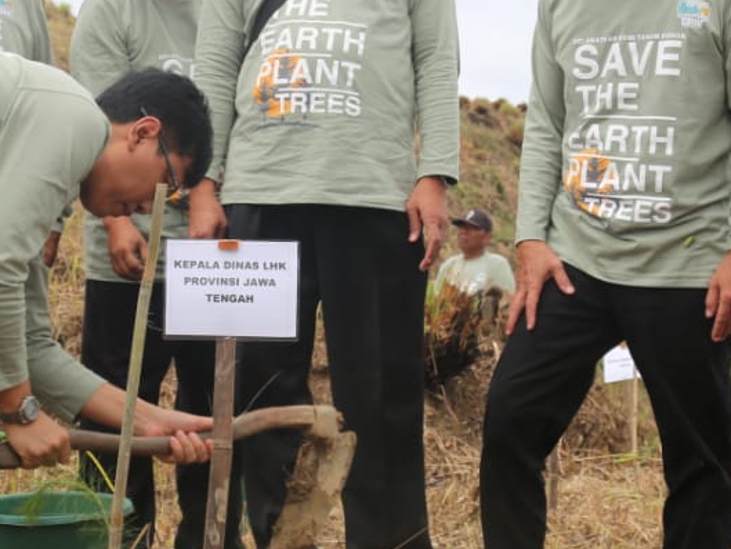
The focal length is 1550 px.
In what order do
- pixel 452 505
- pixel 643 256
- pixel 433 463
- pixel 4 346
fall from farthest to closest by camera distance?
pixel 433 463 → pixel 452 505 → pixel 643 256 → pixel 4 346

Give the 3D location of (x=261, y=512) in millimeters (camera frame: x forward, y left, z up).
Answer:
(4594, 308, -703)

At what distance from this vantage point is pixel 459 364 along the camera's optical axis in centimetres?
989

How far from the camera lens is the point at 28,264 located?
3.29 m

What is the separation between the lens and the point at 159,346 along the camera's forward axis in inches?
194

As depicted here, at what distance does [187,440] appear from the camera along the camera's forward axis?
12.0 feet

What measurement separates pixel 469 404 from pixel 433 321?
0.59 metres

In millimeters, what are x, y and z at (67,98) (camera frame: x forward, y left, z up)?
(3403, 664, 391)

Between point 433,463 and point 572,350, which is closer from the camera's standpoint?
point 572,350

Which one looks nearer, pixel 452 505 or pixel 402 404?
pixel 402 404

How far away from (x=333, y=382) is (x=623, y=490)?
3.83 meters

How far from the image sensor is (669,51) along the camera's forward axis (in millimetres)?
4045

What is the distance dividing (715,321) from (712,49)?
0.71m

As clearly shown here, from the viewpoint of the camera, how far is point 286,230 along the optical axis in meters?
4.36

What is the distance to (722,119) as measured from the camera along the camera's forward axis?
4.10 meters

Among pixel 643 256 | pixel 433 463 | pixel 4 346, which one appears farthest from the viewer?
pixel 433 463

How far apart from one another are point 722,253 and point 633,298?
25 centimetres

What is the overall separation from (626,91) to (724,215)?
41 cm

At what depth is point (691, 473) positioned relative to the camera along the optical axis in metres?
4.05

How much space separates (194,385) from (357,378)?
739 millimetres

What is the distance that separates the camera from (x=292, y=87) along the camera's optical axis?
14.3 feet

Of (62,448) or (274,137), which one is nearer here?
(62,448)

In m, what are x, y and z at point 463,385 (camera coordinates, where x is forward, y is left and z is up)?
(9.99, -0.62, -0.71)
